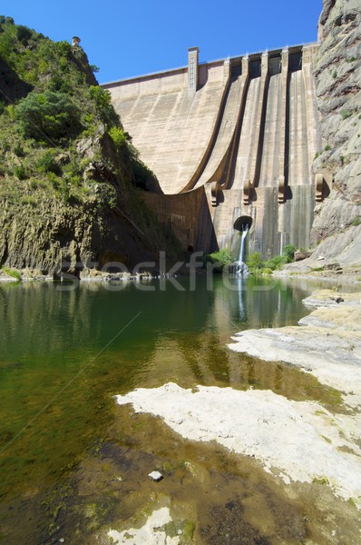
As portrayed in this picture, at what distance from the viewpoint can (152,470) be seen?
3.72 meters

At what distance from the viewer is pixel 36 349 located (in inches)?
342

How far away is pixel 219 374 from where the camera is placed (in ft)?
22.7

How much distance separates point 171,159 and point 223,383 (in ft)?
152

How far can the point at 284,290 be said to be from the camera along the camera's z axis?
23.6m

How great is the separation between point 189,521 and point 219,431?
1.46 meters

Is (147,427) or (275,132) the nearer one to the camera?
(147,427)

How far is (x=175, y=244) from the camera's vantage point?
38.9 metres

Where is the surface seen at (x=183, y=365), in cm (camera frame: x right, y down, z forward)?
(7, 197, 759)

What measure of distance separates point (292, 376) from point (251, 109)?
5317 cm

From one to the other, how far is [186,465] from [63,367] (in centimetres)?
431

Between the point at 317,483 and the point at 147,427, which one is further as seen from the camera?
the point at 147,427

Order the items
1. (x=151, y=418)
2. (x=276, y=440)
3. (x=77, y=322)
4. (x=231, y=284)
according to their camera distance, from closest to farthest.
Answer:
(x=276, y=440)
(x=151, y=418)
(x=77, y=322)
(x=231, y=284)

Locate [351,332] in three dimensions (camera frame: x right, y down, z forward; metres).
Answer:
(4.39, 1.55, 9.21)

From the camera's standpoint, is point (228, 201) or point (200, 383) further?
point (228, 201)

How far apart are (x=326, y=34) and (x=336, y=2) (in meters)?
4.52

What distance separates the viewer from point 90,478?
3594 millimetres

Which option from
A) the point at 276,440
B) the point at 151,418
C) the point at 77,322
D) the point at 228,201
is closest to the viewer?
the point at 276,440

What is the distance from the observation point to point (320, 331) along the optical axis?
9.67 meters

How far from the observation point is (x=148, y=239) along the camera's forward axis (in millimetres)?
33594

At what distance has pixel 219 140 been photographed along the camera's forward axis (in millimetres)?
49719

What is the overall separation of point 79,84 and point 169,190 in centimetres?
1572

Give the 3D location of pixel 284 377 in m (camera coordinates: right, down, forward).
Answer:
(1.91, 1.92, 6.57)
